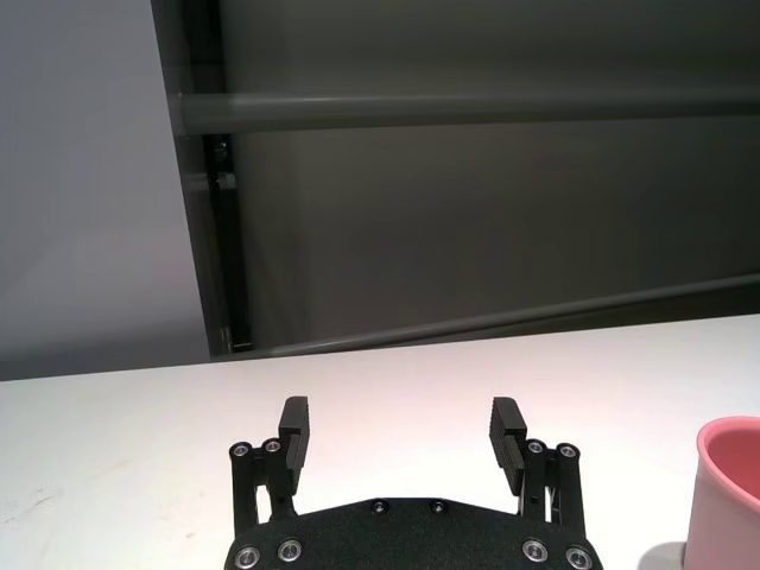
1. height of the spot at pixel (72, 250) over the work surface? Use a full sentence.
Relative to the work surface, the height of the spot at pixel (72, 250) is 0.105 m.
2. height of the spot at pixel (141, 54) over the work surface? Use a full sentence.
Measured up from the work surface, the spot at pixel (141, 54) is at 0.272 m.
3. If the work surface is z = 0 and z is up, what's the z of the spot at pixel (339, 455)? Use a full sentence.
Measured up from the work surface, the spot at pixel (339, 455) is at 0.000 m.
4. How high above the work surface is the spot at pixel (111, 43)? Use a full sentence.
Measured up from the work surface, the spot at pixel (111, 43) is at 0.282 m.
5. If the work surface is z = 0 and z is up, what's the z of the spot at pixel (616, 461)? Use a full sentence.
The spot at pixel (616, 461) is 0.000 m above the work surface.
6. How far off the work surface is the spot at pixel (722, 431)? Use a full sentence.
Relative to the work surface, the height of the spot at pixel (722, 431) is 0.077 m.
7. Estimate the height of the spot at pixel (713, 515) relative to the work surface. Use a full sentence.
Relative to the work surface, the height of the spot at pixel (713, 515) is 0.064 m.
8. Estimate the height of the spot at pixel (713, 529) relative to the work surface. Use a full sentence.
The spot at pixel (713, 529) is 0.057 m above the work surface.
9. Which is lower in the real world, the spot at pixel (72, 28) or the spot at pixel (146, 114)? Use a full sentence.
Of the spot at pixel (72, 28) and the spot at pixel (146, 114), the spot at pixel (146, 114) is lower.
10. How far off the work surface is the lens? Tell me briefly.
The lens's height over the work surface is 0.212 m.
